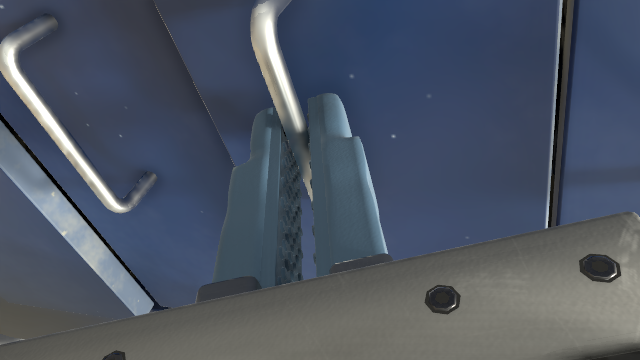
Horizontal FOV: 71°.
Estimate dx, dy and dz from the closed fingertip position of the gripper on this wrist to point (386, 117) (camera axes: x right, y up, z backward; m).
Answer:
(0.029, 0.004, -0.005)

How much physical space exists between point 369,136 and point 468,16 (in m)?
0.055

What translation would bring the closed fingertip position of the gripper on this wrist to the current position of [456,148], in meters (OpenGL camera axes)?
(0.054, -0.007, -0.005)

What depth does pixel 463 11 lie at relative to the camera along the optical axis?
0.415 ft

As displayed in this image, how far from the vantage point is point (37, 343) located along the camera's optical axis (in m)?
0.076

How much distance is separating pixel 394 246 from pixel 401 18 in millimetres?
106

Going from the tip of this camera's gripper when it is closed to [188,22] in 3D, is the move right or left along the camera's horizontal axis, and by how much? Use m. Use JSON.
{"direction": "left", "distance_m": 0.040}

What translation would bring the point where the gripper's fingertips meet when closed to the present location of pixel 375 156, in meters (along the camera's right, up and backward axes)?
(0.027, -0.010, -0.018)

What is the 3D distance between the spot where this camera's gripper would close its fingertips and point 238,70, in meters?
0.034

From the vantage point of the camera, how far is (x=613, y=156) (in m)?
0.155

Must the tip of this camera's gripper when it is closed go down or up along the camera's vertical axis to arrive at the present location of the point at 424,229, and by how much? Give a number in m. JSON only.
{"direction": "down", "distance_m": 0.040}

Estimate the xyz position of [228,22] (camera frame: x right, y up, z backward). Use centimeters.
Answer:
(-3.1, 5.3, -15.1)

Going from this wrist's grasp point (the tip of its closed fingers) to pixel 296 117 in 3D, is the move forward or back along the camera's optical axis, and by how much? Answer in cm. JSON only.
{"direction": "back", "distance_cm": 2.3}

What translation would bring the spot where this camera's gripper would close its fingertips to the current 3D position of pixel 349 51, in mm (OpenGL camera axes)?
(15, 23, 8)

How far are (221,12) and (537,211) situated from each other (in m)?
0.133

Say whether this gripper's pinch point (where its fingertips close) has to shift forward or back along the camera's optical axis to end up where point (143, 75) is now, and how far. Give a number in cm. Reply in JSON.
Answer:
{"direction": "forward", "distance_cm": 4.0}

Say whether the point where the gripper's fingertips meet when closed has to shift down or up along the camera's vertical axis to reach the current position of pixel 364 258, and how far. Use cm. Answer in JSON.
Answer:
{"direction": "down", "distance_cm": 3.3}

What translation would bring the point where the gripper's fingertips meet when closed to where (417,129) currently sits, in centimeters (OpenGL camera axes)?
(4.0, -0.1, -0.4)

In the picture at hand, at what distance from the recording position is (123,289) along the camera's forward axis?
0.327 meters

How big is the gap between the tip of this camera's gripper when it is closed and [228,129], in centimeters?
4.5
